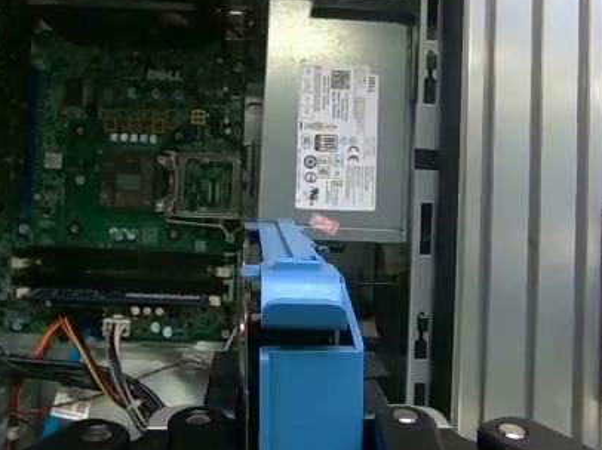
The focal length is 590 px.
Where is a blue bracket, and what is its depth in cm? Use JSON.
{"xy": [310, 384], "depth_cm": 11.7}
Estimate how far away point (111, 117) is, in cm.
44.2
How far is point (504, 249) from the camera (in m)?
0.474
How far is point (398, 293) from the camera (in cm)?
30.8
